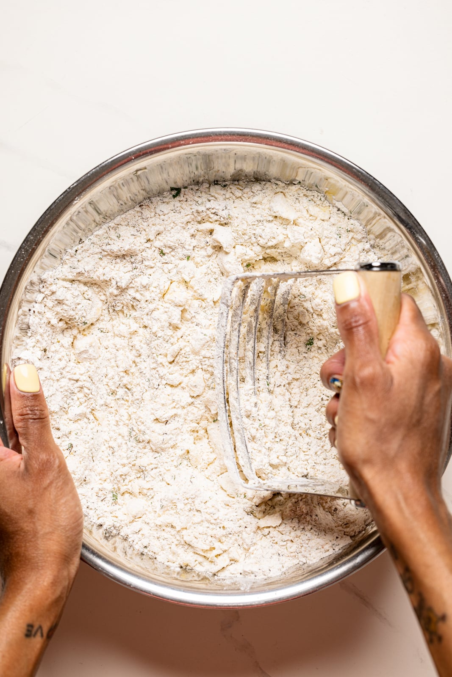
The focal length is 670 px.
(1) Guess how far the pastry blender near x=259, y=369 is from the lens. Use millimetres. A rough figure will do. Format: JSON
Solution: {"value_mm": 390}
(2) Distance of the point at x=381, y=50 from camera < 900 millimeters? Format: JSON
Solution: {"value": true}
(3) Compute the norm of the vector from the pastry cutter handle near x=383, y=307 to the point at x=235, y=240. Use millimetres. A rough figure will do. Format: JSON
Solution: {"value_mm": 121}
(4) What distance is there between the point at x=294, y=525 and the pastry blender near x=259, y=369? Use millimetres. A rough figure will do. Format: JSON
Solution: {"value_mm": 90}
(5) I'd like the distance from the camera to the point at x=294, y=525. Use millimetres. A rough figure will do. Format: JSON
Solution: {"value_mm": 373}
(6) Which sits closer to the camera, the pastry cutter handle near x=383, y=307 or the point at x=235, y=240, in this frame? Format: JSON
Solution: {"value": "pastry cutter handle near x=383, y=307"}
